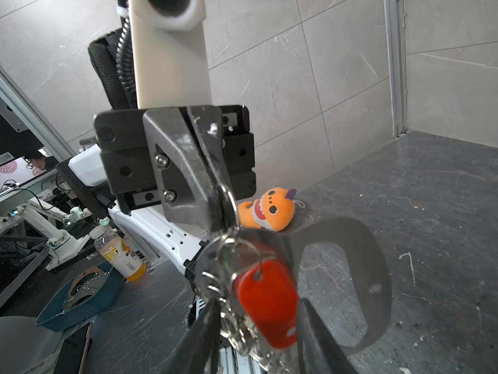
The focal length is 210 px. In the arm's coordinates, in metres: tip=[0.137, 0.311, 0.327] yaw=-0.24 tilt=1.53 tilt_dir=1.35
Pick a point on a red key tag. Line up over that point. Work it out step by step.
Red key tag: at (265, 301)
Spot straight below the gripper: (256, 306)
Error right in the image ≈ 0.009 m
Error up in the image ≈ -0.007 m (measured parallel to the ground, though from here the point appears above the landing spot)
Image right, in the arm's axes = (cos(yaw), sin(yaw)) = (cos(-0.24), sin(-0.24)) = (0.971, -0.238)
Image up, in the arm's axes = (-sin(yaw), cos(yaw)) = (0.238, 0.971)
Move = error right · image right + error up · image up = 0.009 · (0.971, -0.238) + (-0.007) · (0.238, 0.971) = (0.007, -0.009) m
Target = tip + move = (0.137, 0.311) + (0.007, -0.009) = (0.144, 0.302) m
Distance to move = √(0.007² + (-0.009)²) = 0.011 m
Lined up already (within 0.02 m)? 0.011 < 0.02, so yes
